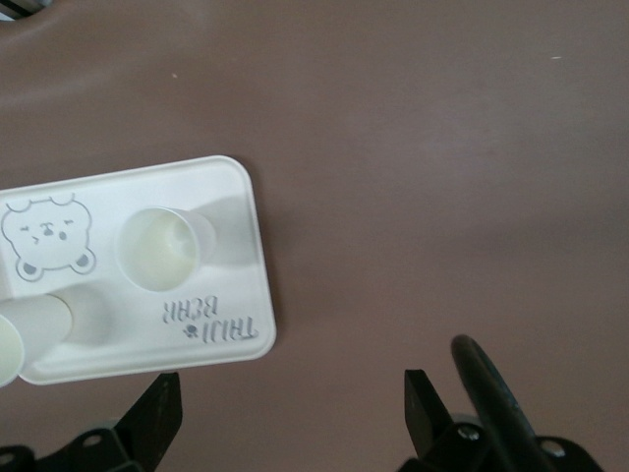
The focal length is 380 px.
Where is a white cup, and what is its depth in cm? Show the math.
Location: (164, 245)
Endpoints: (133, 214), (192, 273)
Span in the image = sqrt((192 - 133)**2 + (273 - 214)**2) = 83 px
True span ~ 8.7 cm
Distance = focal length * true span / span in the image = 380 * 8.7 / 83 = 39.8 cm
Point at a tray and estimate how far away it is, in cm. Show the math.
Location: (130, 329)
Endpoints: (115, 173), (147, 371)
Span in the image = sqrt((147 - 115)**2 + (371 - 173)**2) = 201 px
True span ~ 22.5 cm
Distance = focal length * true span / span in the image = 380 * 22.5 / 201 = 42.5 cm
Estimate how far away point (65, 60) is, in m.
0.395
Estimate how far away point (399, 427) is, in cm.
43.1
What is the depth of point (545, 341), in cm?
40.9
